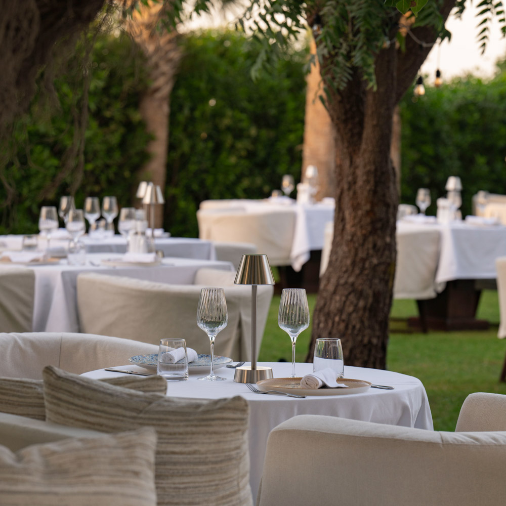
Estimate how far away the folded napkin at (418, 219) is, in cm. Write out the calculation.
Endpoints: (402, 218), (437, 222)
Physical span ≈ 32.9 cm
Span in pixels = √((437 − 402)² + (222 − 218)²) = 35 px
Focal length ≈ 1570 px
Depth = focal length × physical span ÷ span in pixels = 1570 × 32.9 ÷ 35 = 1475.8 cm
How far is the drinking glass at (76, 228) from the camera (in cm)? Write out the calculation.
Endpoints: (75, 208), (75, 243)
Physical span ≈ 20.6 cm
Span in pixels = 243 − 208 = 35 px
Depth = focal length × physical span ÷ span in pixels = 1570 × 20.6 ÷ 35 = 924.1 cm
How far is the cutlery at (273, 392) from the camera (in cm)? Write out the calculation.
Endpoints: (245, 384), (305, 398)
Physical span ≈ 16.4 cm
Span in pixels = √((305 − 245)² + (398 − 384)²) = 62 px
Depth = focal length × physical span ÷ span in pixels = 1570 × 16.4 ÷ 62 = 415.3 cm
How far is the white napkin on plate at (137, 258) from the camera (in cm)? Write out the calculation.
Endpoints: (122, 257), (157, 258)
Physical span ≈ 20.5 cm
Span in pixels = √((157 − 122)² + (258 − 257)²) = 35 px
Depth = focal length × physical span ÷ span in pixels = 1570 × 20.5 ÷ 35 = 919.6 cm
